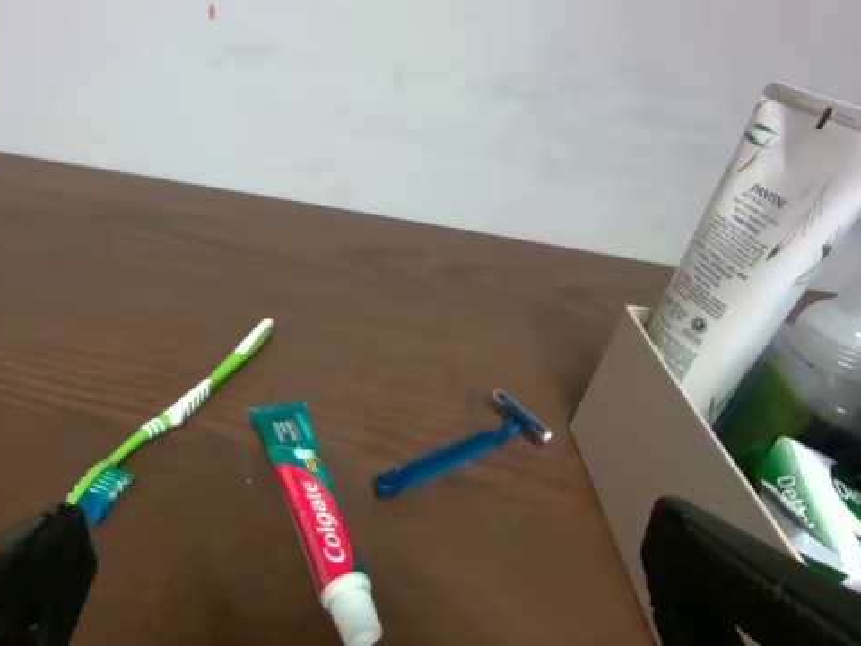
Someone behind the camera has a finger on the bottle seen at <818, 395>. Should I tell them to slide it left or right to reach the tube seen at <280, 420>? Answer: left
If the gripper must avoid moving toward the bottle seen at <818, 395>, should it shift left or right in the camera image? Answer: left
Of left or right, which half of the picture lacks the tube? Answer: right
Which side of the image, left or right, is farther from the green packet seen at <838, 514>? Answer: left
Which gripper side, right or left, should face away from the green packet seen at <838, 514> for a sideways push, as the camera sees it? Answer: left
